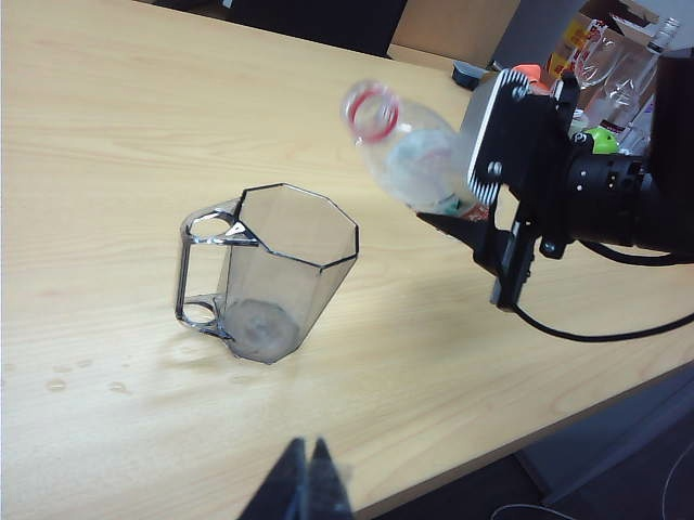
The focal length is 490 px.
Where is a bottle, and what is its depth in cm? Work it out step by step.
Pixel: (613, 107)
Edges: (619, 62), (647, 84)
Apparent size = sqrt((647 - 619)^2 + (84 - 62)^2) = 36 px
Real size ≈ 8.2 cm
Distance from the camera = focal length * real size / apparent size = 490 * 8.2 / 36 = 111.6 cm
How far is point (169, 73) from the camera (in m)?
0.628
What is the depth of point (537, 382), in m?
0.439
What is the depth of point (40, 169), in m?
0.406
